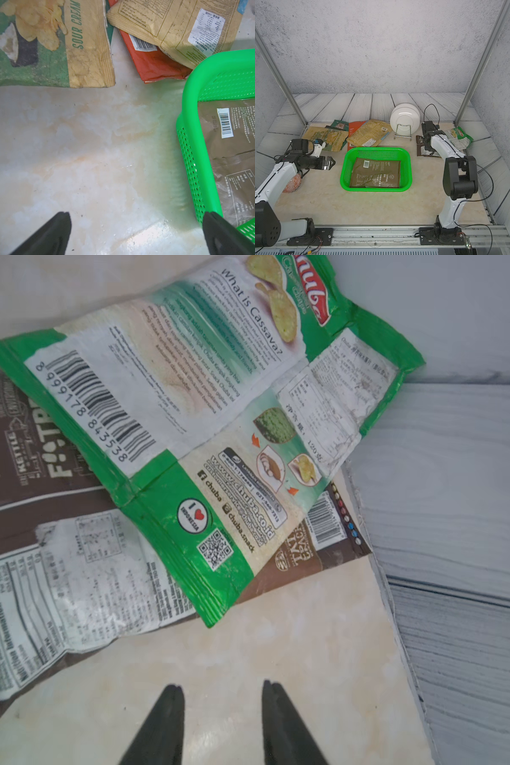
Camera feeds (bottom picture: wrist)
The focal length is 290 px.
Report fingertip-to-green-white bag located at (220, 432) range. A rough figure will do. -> 15 cm.
